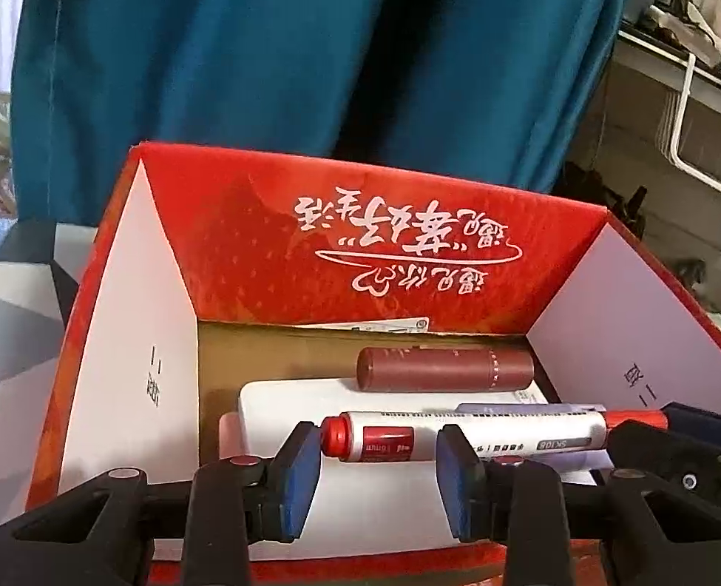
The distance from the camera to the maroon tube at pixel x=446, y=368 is 29 centimetres.
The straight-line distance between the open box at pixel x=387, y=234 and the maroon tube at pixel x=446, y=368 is 9 centimetres.
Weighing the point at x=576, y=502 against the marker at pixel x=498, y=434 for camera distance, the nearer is the point at x=576, y=502.
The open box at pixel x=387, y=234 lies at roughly 33 centimetres from the camera.
